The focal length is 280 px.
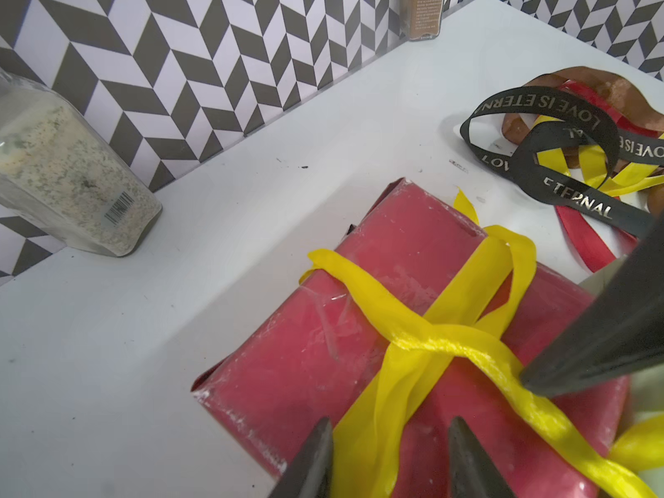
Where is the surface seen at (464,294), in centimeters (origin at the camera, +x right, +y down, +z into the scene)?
(5.7, 1.8, 11.2)

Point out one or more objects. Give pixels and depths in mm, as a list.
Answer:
- yellow ribbon (442,336): 96 mm
- back wall (142,71): 233 mm
- dark red gift box (343,327): 111 mm

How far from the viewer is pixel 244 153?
11.05 inches

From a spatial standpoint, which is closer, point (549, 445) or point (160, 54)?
point (549, 445)

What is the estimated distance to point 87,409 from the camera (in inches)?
7.14

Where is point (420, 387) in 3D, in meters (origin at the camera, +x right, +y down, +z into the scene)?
(0.032, 0.046, 0.094)

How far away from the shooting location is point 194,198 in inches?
10.12

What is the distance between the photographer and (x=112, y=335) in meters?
0.203

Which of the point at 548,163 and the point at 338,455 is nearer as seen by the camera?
the point at 338,455

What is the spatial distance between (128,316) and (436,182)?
0.848 feet

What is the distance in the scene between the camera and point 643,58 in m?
0.358

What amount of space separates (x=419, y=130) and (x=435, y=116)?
29 mm

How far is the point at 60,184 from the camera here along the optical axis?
0.597 feet

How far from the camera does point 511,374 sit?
8.8 cm

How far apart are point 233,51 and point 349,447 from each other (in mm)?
297

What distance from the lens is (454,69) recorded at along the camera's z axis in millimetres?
332

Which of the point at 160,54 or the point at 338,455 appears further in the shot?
the point at 160,54

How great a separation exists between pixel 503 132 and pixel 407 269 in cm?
23.5
